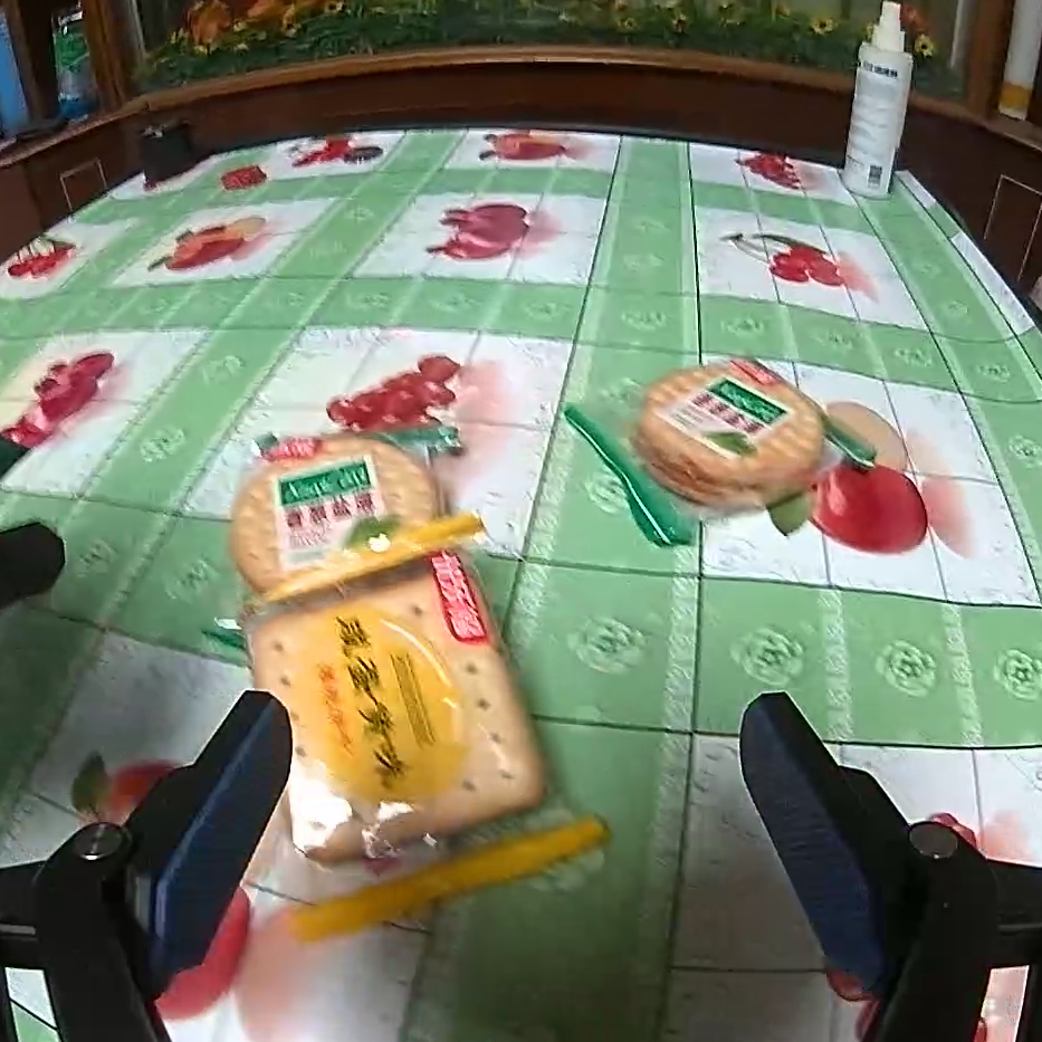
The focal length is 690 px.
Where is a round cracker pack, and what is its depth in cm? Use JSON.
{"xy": [308, 502], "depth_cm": 22.5}
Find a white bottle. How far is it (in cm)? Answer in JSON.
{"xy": [886, 68], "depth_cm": 38.5}
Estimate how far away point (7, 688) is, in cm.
19.3
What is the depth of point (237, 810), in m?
0.086
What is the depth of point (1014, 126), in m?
0.897
